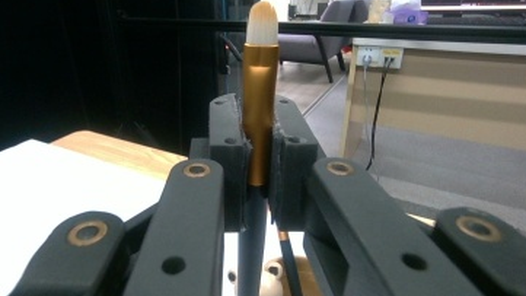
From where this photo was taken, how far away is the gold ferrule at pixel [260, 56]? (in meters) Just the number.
0.095
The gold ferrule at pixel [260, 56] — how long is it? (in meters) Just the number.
0.043
